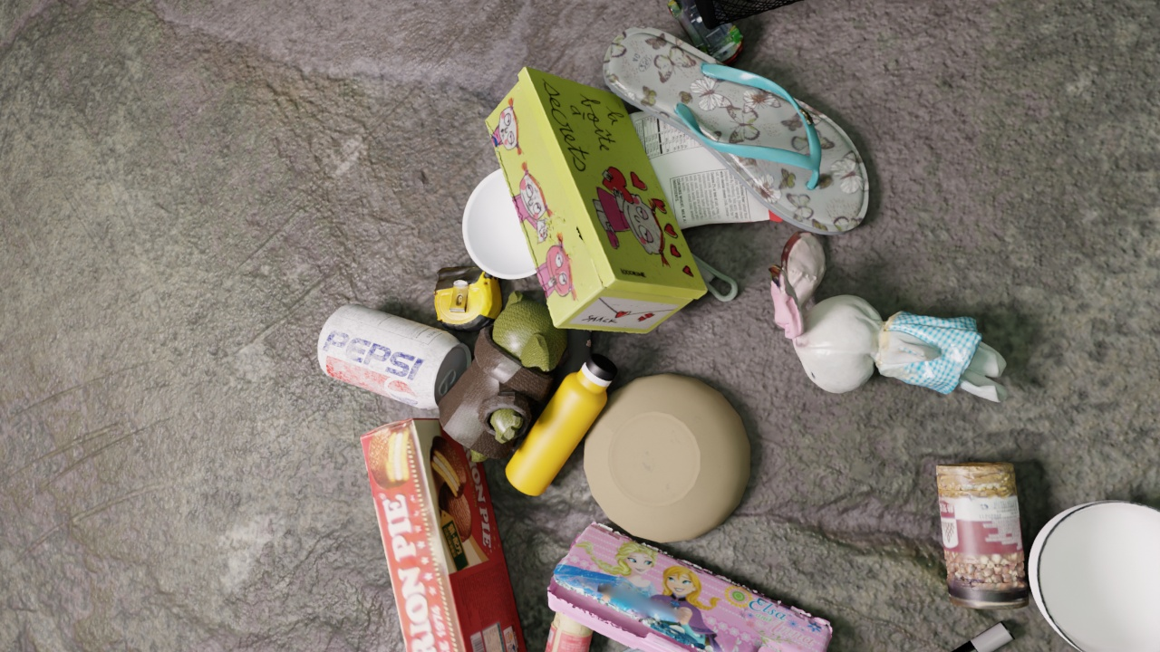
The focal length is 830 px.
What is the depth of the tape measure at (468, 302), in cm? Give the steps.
Edges: (434, 298), (502, 298)
True size ≈ 6.7 cm
Apparent size = 502 − 434 = 68 px
Distance from the camera = focal length × true size / apparent size = 830 × 6.7 / 68 = 81.8 cm
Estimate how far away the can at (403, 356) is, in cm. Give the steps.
Edges: (320, 330), (458, 378)
True size ≈ 14.3 cm
Apparent size = √((458 − 320)² + (378 − 330)²) = 146 px
Distance from the camera = focal length × true size / apparent size = 830 × 14.3 / 146 = 81.3 cm
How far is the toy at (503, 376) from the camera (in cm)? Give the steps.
Edges: (546, 307), (465, 448)
True size ≈ 14.7 cm
Apparent size = √((546 − 465)² + (448 − 307)²) = 163 px
Distance from the camera = focal length × true size / apparent size = 830 × 14.7 / 163 = 74.9 cm
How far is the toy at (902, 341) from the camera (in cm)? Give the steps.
Edges: (770, 268), (1006, 395)
True size ≈ 21.8 cm
Apparent size = √((1006 − 770)² + (395 − 268)²) = 268 px
Distance from the camera = focal length × true size / apparent size = 830 × 21.8 / 268 = 67.5 cm
